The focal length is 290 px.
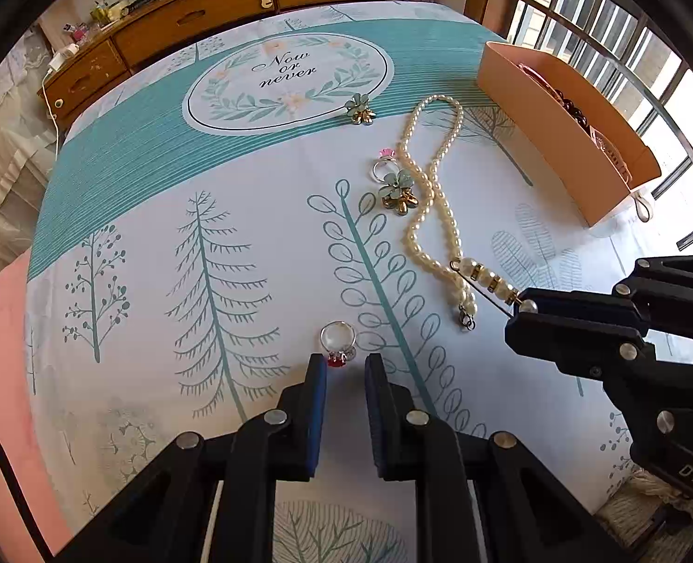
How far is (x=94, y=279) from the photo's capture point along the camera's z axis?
0.148 meters

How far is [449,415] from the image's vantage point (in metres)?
0.119

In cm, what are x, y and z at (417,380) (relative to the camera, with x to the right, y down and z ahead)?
(3.4, 4.6, 12.5)

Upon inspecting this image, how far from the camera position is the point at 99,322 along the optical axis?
13.8 cm

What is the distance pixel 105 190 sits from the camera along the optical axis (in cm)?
17.6

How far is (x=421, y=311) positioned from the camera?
0.445ft

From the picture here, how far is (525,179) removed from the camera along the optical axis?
0.163m

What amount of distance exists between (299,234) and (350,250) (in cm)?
2.9

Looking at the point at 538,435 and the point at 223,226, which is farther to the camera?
the point at 223,226

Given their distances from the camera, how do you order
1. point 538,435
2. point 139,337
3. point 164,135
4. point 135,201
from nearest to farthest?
point 538,435 → point 139,337 → point 135,201 → point 164,135

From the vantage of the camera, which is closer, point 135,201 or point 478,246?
point 478,246

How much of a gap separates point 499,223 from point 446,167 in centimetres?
4.9

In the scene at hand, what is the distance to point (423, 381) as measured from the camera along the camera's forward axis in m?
0.125

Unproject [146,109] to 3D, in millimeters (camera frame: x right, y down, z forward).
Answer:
(-218, -193, 214)

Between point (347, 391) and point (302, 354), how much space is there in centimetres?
2.7

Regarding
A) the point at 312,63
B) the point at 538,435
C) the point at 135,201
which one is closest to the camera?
the point at 538,435

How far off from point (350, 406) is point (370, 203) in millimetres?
107

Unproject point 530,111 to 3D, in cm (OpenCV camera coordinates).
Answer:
(14.5, -13.5, 16.1)

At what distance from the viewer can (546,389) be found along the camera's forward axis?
0.391 feet

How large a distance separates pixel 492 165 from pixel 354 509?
0.221 meters

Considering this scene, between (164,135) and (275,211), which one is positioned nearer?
(275,211)

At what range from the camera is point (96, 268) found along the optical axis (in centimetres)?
15.1

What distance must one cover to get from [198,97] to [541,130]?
0.990 feet
